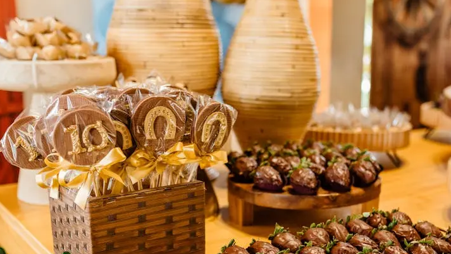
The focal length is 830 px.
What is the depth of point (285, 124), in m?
1.173
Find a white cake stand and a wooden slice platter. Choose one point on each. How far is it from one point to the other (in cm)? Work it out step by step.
White cake stand: pixel (42, 90), depth ≈ 103.6 cm
Wooden slice platter: pixel (294, 201), depth ≈ 94.7 cm
Difference across the image ≈ 33.6 cm
Depth difference = 103.6 − 94.7 = 8.9 cm
Straight-line distance = √(difference across the image² + depth difference²) = √(33.6² + 8.9²) = 34.8 cm
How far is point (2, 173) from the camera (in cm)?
139.6
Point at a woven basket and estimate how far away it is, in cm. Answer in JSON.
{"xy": [133, 234], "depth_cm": 83.2}
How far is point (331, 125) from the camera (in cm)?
133.4
